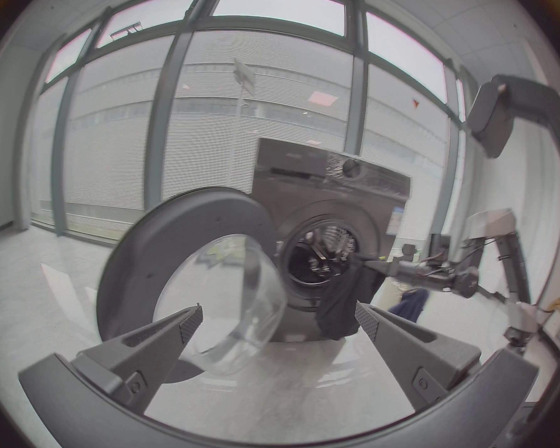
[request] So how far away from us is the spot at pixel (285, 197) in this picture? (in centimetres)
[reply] 48.4 cm
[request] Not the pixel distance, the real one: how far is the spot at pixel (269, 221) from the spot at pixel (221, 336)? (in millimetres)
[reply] 314 mm
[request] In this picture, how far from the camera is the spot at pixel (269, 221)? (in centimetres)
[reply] 39.7 cm
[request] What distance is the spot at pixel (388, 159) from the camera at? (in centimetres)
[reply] 123.6 cm
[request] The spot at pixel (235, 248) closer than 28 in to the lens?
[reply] yes
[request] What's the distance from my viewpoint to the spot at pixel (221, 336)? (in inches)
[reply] 13.4 in
